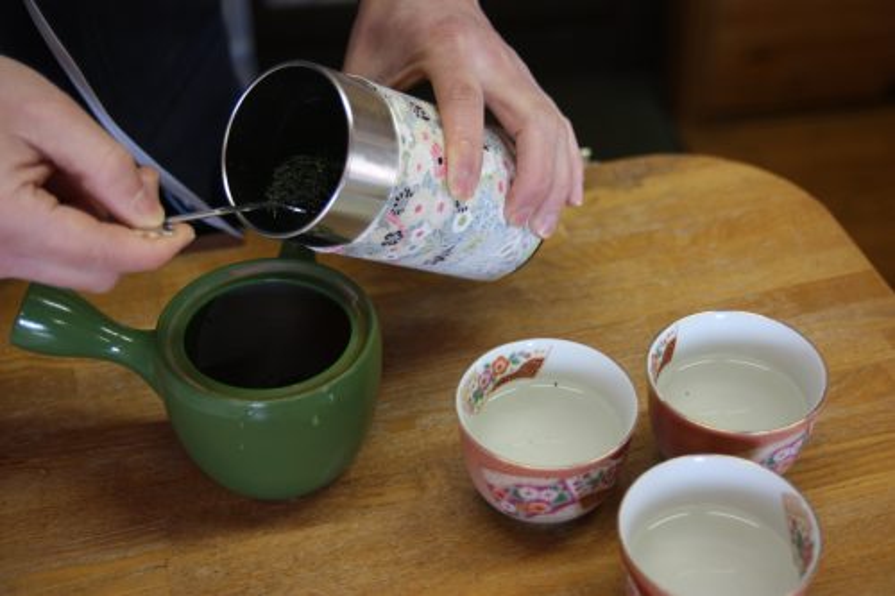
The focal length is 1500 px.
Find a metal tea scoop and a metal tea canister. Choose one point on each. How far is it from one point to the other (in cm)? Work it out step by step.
Metal tea scoop: pixel (221, 212), depth ≈ 62.8 cm
Metal tea canister: pixel (366, 176), depth ≈ 61.1 cm
Gap across the image ≈ 6.3 cm
Depth gap = 62.8 − 61.1 = 1.7 cm
Total distance = √(gap across the image² + depth gap²) = √(6.3² + 1.7²) = 6.5 cm
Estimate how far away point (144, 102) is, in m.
0.85
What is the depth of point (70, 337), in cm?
64.6
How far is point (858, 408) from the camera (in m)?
0.71
